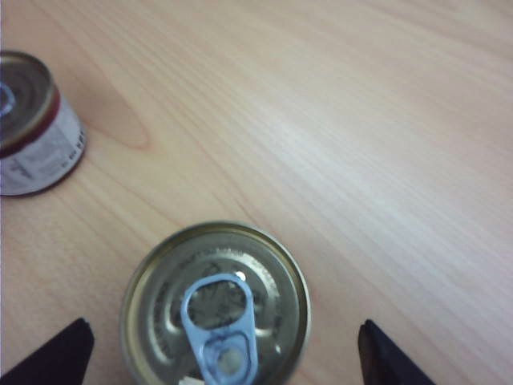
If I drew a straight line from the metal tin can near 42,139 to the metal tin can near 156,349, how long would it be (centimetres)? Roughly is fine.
approx 10 cm
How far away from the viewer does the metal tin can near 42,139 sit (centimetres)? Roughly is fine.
I'd say 15 cm.
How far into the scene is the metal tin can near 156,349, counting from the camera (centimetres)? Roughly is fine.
Roughly 11 cm from the viewpoint.
